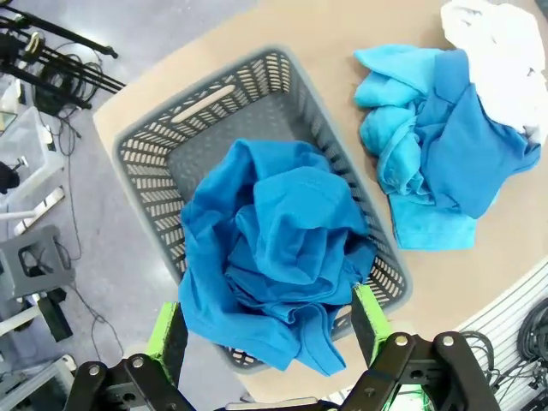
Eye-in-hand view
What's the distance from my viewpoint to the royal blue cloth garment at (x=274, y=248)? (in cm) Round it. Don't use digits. Twenty-six centimetres.
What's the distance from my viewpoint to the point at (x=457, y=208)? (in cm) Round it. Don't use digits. Thirty-eight centimetres.
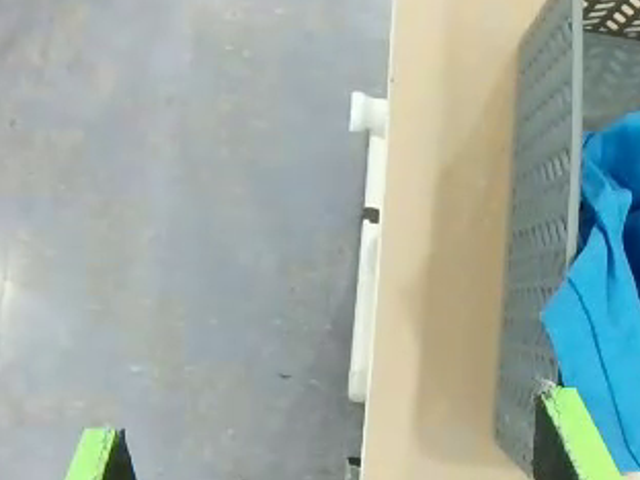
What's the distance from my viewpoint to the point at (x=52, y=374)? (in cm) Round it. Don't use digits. One hundred thirty centimetres.
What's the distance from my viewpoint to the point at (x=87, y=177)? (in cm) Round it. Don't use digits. One hundred thirty-three centimetres.
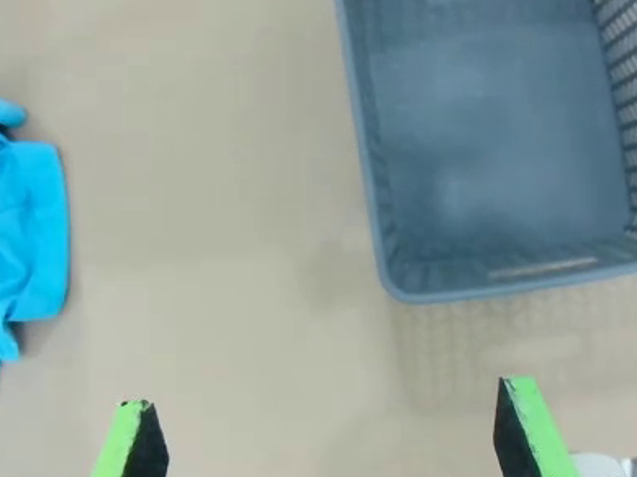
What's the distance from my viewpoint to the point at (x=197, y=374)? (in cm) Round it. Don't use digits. Fifty-two centimetres.
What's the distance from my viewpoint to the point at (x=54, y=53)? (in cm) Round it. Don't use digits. Fifty-three centimetres.
